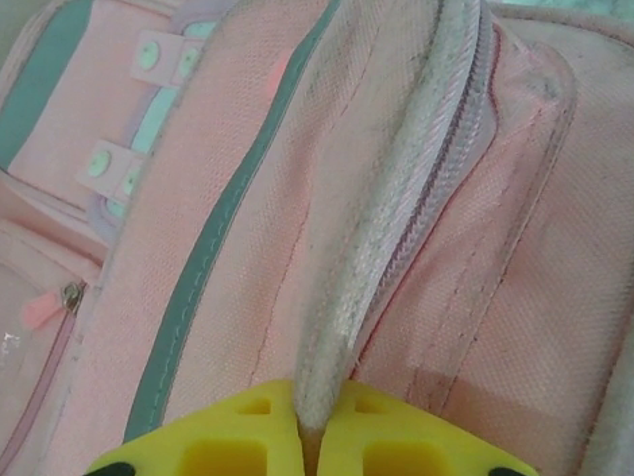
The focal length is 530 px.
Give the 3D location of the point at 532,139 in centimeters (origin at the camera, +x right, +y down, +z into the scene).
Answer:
(4.5, -2.1, 11.2)

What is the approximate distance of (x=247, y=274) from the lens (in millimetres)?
119

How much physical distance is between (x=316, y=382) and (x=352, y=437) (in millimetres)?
11

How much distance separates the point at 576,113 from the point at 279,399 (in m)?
0.087

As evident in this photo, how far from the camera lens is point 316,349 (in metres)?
0.080

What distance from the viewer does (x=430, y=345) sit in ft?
0.344

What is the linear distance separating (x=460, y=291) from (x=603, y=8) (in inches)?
16.56

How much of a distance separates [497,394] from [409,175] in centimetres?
4.5

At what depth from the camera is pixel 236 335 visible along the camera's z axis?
0.116m

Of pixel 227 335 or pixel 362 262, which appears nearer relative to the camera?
pixel 362 262

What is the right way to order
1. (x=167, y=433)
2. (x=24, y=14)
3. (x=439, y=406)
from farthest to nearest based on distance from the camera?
(x=24, y=14) > (x=439, y=406) > (x=167, y=433)

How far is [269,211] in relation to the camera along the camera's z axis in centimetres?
12.0

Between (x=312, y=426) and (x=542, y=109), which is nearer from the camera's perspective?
(x=312, y=426)

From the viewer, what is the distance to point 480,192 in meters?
0.109

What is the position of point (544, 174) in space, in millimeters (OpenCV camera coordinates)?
(48, -13, 111)

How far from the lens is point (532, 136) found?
0.112 m

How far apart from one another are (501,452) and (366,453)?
0.017 meters

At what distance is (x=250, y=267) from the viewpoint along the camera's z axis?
119mm

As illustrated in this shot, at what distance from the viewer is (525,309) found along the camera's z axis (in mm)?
103

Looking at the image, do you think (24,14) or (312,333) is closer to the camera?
(312,333)

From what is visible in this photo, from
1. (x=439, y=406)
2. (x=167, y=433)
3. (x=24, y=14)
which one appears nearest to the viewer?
(x=167, y=433)

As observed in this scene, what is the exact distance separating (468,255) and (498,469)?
5.1 centimetres

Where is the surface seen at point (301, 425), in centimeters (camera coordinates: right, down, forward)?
(-0.2, 2.7, 7.6)
